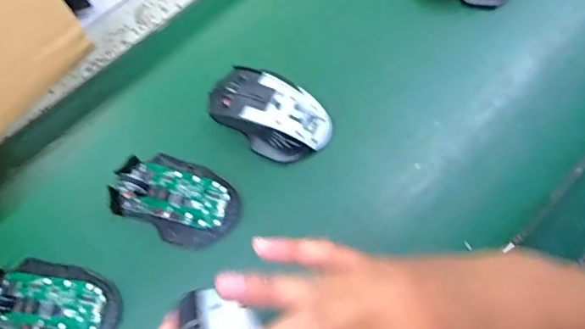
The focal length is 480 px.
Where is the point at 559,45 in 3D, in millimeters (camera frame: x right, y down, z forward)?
(288, -128, 521)

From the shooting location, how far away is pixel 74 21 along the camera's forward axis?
1.196 feet

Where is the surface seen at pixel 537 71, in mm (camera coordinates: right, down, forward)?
(255, -97, 506)

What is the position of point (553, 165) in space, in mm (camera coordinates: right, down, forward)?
(250, 1, 465)

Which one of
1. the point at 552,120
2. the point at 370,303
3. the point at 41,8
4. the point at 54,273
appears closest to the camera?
the point at 370,303

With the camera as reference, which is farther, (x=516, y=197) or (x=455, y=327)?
(x=516, y=197)

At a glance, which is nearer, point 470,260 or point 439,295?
point 439,295

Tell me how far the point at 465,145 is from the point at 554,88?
4.75 inches

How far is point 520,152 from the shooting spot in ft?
1.530

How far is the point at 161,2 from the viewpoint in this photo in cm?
52.4

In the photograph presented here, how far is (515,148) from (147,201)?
1.149 ft

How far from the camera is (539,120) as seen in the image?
0.482 meters

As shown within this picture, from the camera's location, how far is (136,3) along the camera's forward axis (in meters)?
0.521

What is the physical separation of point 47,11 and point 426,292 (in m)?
0.320

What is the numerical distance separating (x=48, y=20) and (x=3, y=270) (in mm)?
217

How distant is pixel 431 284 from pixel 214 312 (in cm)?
12.0

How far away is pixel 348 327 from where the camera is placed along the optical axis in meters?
0.231

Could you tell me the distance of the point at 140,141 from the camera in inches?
21.35

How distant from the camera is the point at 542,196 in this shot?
1.483 feet

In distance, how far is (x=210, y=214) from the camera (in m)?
0.434

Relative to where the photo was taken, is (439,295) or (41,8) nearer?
(439,295)

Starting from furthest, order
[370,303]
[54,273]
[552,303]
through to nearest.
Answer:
1. [54,273]
2. [552,303]
3. [370,303]

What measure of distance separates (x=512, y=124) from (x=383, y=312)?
31.6cm
